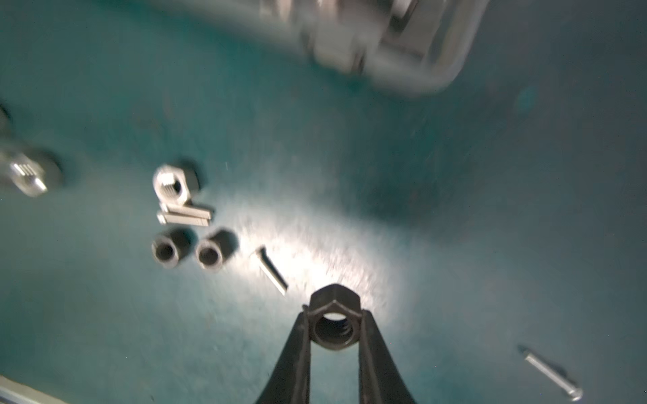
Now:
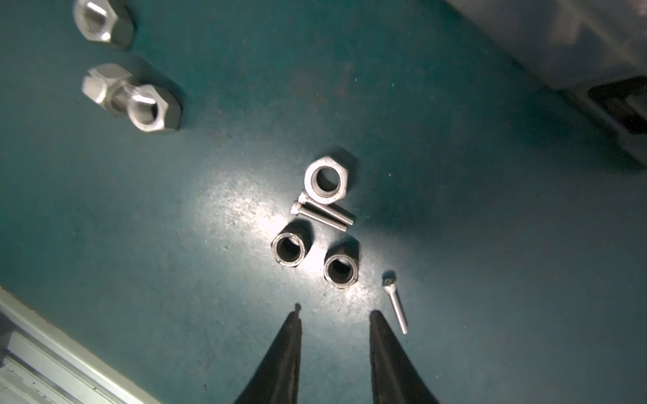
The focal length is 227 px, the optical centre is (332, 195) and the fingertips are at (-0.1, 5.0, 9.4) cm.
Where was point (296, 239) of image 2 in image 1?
[167, 241]
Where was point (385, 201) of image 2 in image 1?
[231, 187]
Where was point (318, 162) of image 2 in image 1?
[159, 173]
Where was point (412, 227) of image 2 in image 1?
[258, 200]
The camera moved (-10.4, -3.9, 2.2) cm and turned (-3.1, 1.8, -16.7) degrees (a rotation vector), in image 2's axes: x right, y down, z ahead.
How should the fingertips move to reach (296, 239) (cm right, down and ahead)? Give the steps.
In image 1: (167, 241)
Lens distortion: small
Without the rotation = (167, 241) rotated by (3.1, -1.8, 16.7) degrees = (152, 178)
Shift in x = 152 - 296 = -144 px
Pixels from centre = 152 - 332 = -180 px
Depth = (focal length * move right - pixels from centre * move ahead) / shift = (227 * (-10.4) - (-180) * 2.2) / (-144) = (-2360.8 - (-396)) / (-144) = -1964.8 / (-144) = 13.6 cm
Right of the camera = (x - centre x) * depth / focal length = (296 - 332) * 13.6 / 227 = -2.2 cm
Down from the camera = (y - centre y) * depth / focal length = (239 - 195) * 13.6 / 227 = 2.6 cm
From the fingertips = (right, down, depth) - fingertips = (-2.2, 2.6, 13.6) - (-0.1, 5.0, 9.4) = (-2.1, -2.4, 4.2) cm
Between the fingers? no
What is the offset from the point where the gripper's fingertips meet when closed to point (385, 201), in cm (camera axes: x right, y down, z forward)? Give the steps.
In image 1: (231, 187)
Lens distortion: small
Without the rotation = (231, 187) rotated by (3.1, -1.8, 16.7) degrees = (230, 144)
Shift in x = 230 - 385 = -155 px
Pixels from centre = 230 - 332 = -102 px
Depth = (focal length * move right - pixels from centre * move ahead) / shift = (227 * (-10.4) - (-102) * 2.2) / (-155) = (-2360.8 - (-224.4)) / (-155) = -2136.4 / (-155) = 13.8 cm
Right of the camera = (x - centre x) * depth / focal length = (385 - 332) * 13.8 / 227 = 3.2 cm
Down from the camera = (y - centre y) * depth / focal length = (201 - 195) * 13.8 / 227 = 0.4 cm
From the fingertips = (right, down, depth) - fingertips = (3.2, 0.4, 13.8) - (-0.1, 5.0, 9.4) = (3.3, -4.6, 4.4) cm
Between the fingers? no
